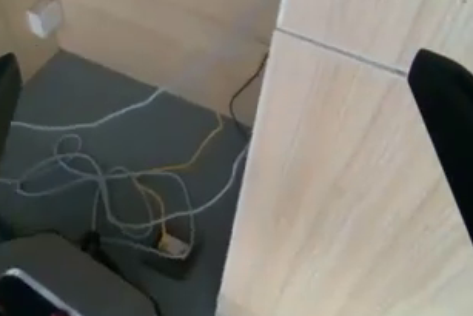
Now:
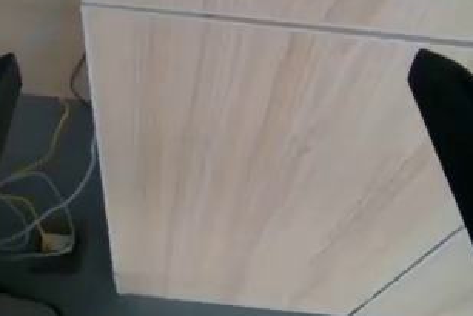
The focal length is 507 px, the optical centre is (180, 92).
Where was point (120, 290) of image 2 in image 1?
[219, 314]
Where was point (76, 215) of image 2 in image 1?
[199, 226]
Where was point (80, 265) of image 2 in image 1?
[190, 275]
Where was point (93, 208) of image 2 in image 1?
[216, 226]
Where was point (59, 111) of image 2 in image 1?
[212, 125]
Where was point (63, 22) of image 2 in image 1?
[241, 42]
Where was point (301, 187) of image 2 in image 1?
[446, 281]
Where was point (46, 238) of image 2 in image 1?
[166, 238]
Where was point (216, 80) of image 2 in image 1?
[386, 139]
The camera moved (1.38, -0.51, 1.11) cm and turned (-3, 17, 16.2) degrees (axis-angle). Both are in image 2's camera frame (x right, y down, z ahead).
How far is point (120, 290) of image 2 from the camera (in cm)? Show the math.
In image 1: (219, 314)
Lens distortion: small
With the camera's turn undone = (219, 314) rotated by (3, -17, -16.2) degrees = (126, 286)
Parallax in x = 126 − 120 = 6 px, too small to triangulate
Depth ≈ 102.6 cm
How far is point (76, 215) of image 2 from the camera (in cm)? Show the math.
In image 1: (199, 226)
Lens distortion: small
With the camera's turn undone = (199, 226) rotated by (3, -17, -16.2) degrees = (82, 212)
Parallax in x = 82 − 76 = 6 px, too small to triangulate
Depth ≈ 113.4 cm
